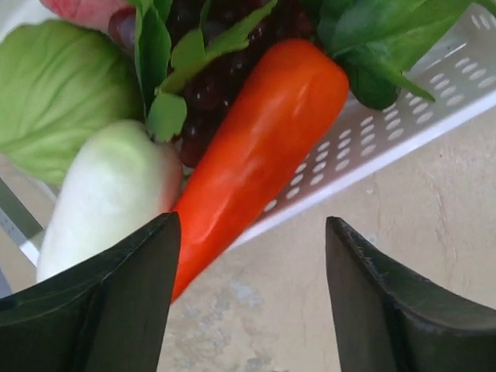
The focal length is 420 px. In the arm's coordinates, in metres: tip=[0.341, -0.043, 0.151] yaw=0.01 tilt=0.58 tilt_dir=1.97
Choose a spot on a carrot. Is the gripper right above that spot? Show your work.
Carrot: at (292, 99)
Going straight down, the gripper lands at: (280, 176)
Offset right in the picture ≈ 0.004 m
Offset up in the picture ≈ 0.035 m
Picture right, in the arm's axes = (cos(yaw), sin(yaw)) = (cos(0.01), sin(0.01)) = (1.000, 0.010)
Picture up, in the arm's axes = (-sin(yaw), cos(yaw)) = (-0.010, 1.000)
Move = offset right × picture right + offset up × picture up = 0.004 × (1.000, 0.010) + 0.035 × (-0.010, 1.000) = (0.004, 0.035) m
Target = tip + move = (0.341, -0.043) + (0.004, 0.035) = (0.345, -0.008) m
Length of the move = √(0.004² + 0.035²) = 0.035 m
Lined up (within 0.02 m)? 0.035 ≥ 0.02, so no
